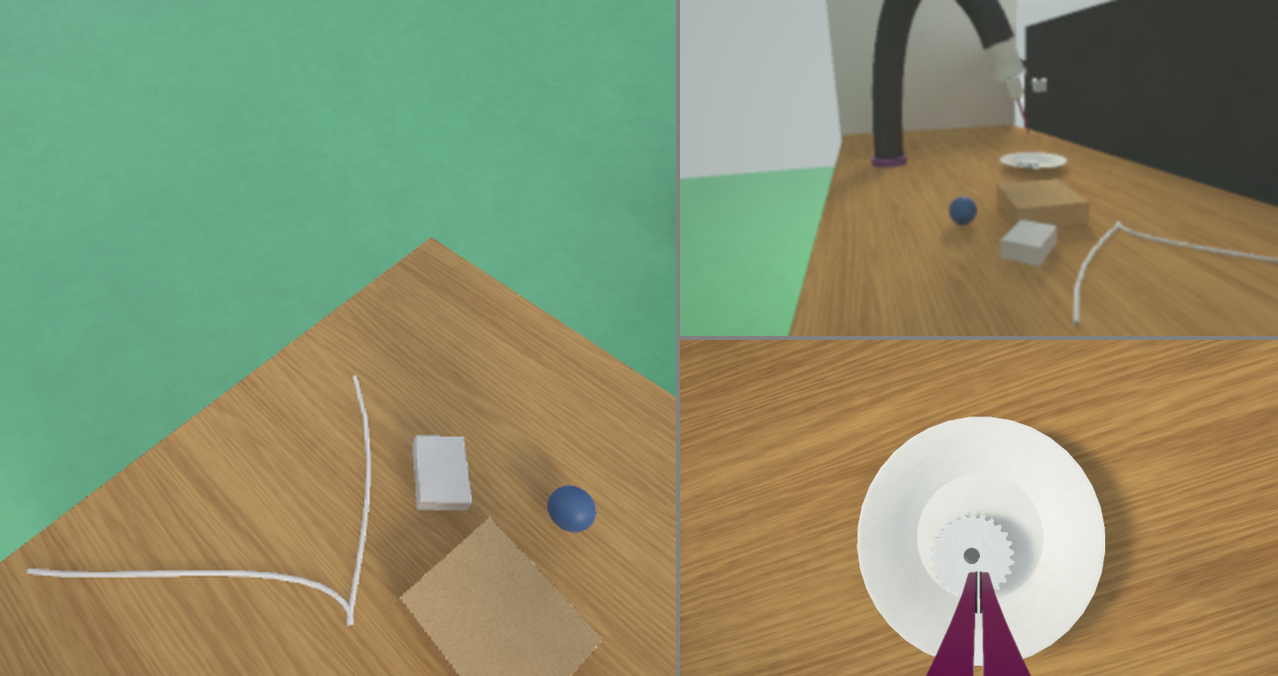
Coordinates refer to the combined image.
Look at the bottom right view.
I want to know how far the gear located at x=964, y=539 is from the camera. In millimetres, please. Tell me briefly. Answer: 162 millimeters, roughly.
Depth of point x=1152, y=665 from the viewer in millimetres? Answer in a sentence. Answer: The depth is 168 millimeters.
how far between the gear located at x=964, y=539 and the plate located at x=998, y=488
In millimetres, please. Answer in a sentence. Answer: I'd say 43 millimeters.
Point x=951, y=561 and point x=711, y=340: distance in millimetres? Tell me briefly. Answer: Just about 257 millimeters.
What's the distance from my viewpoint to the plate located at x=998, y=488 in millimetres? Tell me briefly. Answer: Roughly 175 millimeters.
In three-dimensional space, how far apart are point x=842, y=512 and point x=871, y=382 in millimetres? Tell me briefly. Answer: Around 100 millimeters.
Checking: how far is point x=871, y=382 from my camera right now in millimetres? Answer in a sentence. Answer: It's 187 millimeters away.
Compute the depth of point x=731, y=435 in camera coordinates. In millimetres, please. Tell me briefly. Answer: Roughly 190 millimeters.
